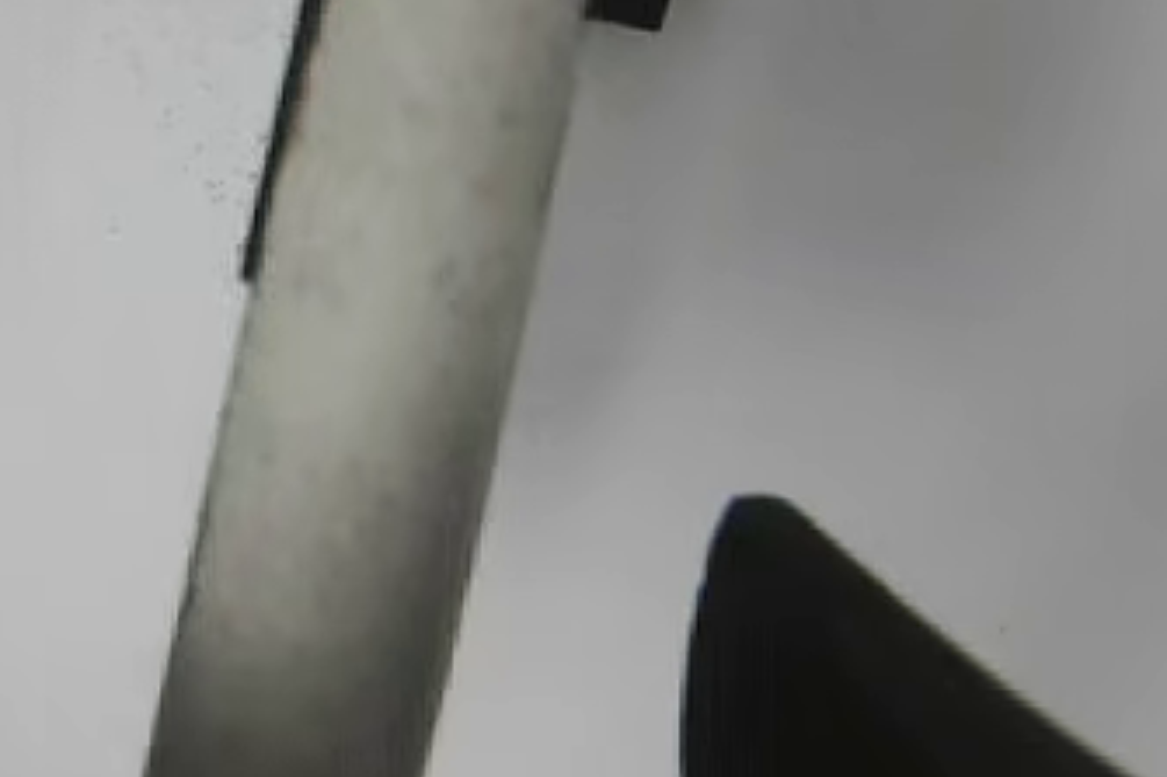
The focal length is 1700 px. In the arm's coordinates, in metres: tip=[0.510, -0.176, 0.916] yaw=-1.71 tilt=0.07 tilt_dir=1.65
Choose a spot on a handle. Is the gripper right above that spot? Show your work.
Handle: pixel (381, 217)
Going straight down, the gripper lands at: (321, 650)
Error right in the image: about 0.004 m
Error up in the image: about 0.036 m
Image right, in the arm's axes = (cos(yaw), sin(yaw)) = (cos(-1.71), sin(-1.71)) = (-0.139, -0.990)
Image up, in the arm's axes = (-sin(yaw), cos(yaw)) = (0.990, -0.139)
Move = error right * image right + error up * image up = 0.004 * (-0.139, -0.990) + 0.036 * (0.990, -0.139) = (0.035, -0.009) m
New position = tip + move = (0.510, -0.176) + (0.035, -0.009) = (0.545, -0.185) m
Length of the move = sqrt(0.035^2 + (-0.009)^2) = 0.036 m
Lined up (within 0.02 m)? 0.036 >= 0.02, so no
